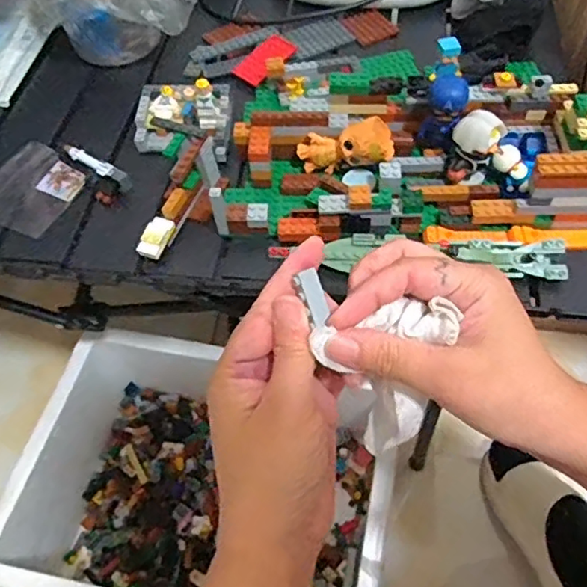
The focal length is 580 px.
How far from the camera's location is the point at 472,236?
44.2cm

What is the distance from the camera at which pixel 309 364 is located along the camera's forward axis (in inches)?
11.10

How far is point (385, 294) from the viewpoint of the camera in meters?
0.281

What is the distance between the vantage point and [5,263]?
47.4 cm

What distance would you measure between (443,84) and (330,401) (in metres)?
0.267

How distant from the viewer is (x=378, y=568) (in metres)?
0.596

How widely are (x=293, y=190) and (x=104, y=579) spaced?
0.575m

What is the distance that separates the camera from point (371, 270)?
0.303 meters

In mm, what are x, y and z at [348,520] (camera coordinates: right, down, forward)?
(75, 297, 785)

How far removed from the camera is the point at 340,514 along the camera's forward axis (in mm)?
786

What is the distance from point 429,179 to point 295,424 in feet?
0.906

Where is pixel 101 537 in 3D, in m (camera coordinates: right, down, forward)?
(-0.245, 0.311, 0.794)

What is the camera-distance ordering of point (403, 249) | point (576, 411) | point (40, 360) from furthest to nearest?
1. point (40, 360)
2. point (403, 249)
3. point (576, 411)

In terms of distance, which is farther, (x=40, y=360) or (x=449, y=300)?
(x=40, y=360)

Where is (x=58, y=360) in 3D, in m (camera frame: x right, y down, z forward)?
(-0.368, 0.102, 0.957)

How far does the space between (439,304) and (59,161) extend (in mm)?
383

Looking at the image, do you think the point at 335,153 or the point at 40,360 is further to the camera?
the point at 40,360

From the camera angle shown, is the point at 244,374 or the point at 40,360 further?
the point at 40,360

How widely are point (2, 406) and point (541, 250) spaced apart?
821 millimetres

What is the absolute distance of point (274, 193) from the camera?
0.483 m

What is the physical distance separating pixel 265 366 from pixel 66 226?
0.893 ft

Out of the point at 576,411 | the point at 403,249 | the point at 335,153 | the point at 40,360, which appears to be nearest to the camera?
the point at 576,411

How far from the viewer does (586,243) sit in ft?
1.428
